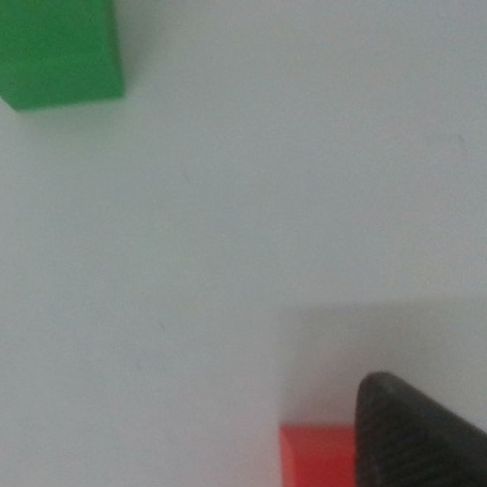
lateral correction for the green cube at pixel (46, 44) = left
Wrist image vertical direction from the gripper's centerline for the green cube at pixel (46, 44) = up
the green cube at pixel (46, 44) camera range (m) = 0.249
